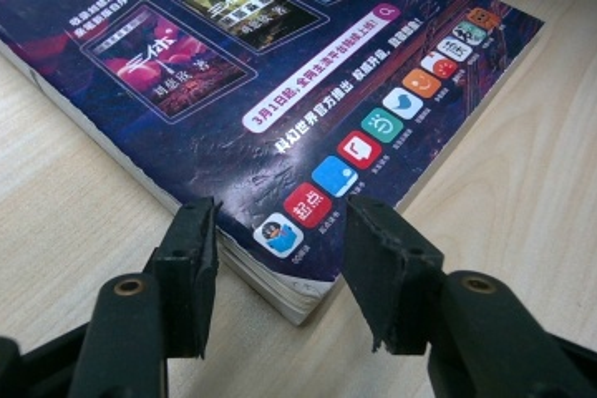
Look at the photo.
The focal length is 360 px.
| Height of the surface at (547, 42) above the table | 0.000 metres |
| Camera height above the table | 0.114 metres |
